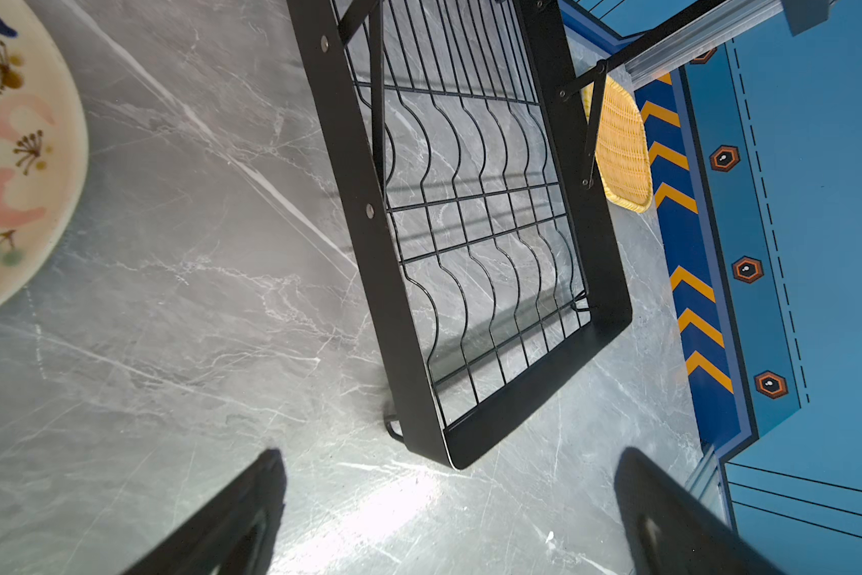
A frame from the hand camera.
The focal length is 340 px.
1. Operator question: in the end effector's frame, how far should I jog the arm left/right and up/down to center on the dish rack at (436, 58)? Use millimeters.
It's 17 millimeters to the left and 113 millimeters up in the gripper's frame.
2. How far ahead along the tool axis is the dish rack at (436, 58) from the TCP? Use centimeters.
Approx. 31.6 centimeters.
